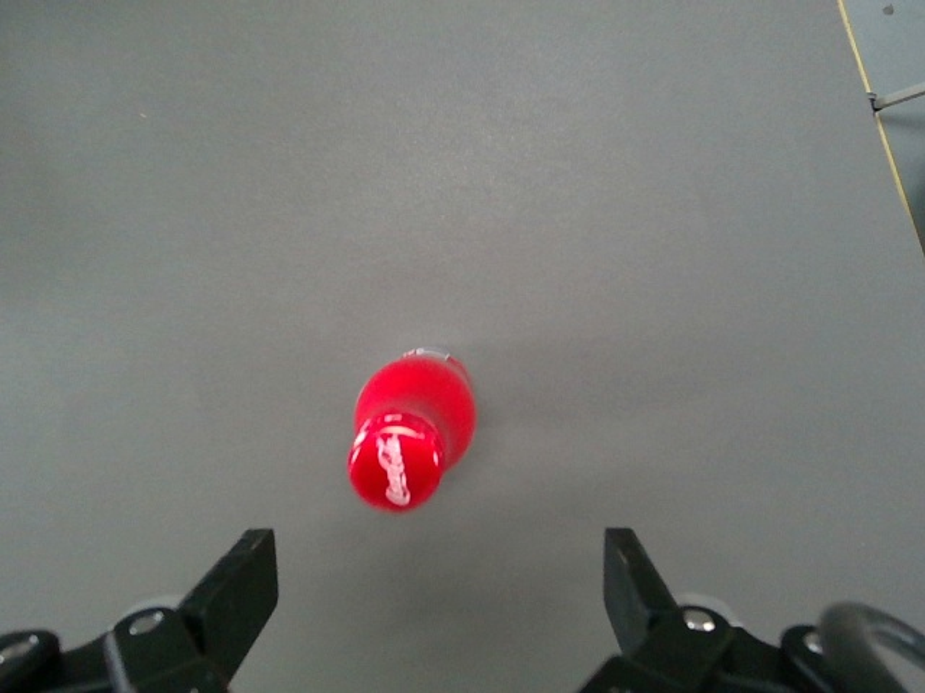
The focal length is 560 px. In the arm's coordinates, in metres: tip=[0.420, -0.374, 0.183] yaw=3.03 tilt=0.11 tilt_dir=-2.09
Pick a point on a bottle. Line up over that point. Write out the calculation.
Bottle: pixel (415, 407)
Spot straight below the gripper: (442, 424)
Offset right in the picture ≈ -0.006 m
Offset up in the picture ≈ 0.033 m
Picture right, in the arm's axes = (cos(yaw), sin(yaw)) = (cos(3.03), sin(3.03)) = (-0.994, 0.111)
Picture up, in the arm's axes = (-sin(yaw), cos(yaw)) = (-0.111, -0.994)
Move = offset right · picture right + offset up · picture up = -0.006 · (-0.994, 0.111) + 0.033 · (-0.111, -0.994) = (0.002, -0.033) m
New position = tip + move = (0.420, -0.374) + (0.002, -0.033) = (0.422, -0.407) m
Length of the move = √(0.002² + (-0.033)²) = 0.033 m
Lined up before moving (within 0.02 m)? 0.033 ≥ 0.02, so no
